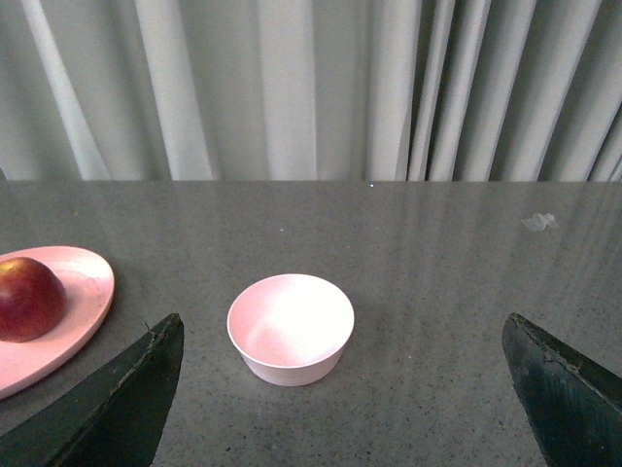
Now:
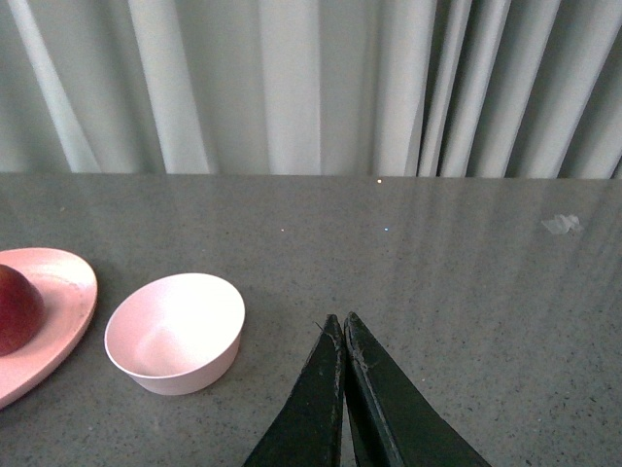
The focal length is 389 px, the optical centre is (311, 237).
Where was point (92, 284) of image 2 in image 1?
[109, 278]
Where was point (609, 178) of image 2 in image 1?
[585, 180]
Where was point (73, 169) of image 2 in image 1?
[84, 177]
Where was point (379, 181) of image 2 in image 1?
[371, 185]
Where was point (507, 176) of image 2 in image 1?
[491, 180]
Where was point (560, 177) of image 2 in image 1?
[540, 180]
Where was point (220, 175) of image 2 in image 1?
[222, 181]
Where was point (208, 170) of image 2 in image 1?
[211, 177]
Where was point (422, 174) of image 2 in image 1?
[411, 178]
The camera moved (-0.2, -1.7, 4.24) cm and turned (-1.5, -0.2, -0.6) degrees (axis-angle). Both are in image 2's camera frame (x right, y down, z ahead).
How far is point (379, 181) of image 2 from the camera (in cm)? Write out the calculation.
Match in image 1: (371, 185)
Lens distortion: small
Without the rotation = (371, 185) rotated by (1.5, 0.2, 0.6) degrees = (373, 175)
Shift in x = 373 − 379 = -6 px, too small to triangulate
Depth by eye ≈ 67.0 cm
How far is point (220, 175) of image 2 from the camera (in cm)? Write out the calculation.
Match in image 1: (222, 181)
Lens distortion: small
Without the rotation = (222, 181) rotated by (1.5, 0.2, 0.6) degrees = (224, 170)
Shift in y = 170 − 175 = -5 px, too small to triangulate
Depth by eye ≈ 69.2 cm
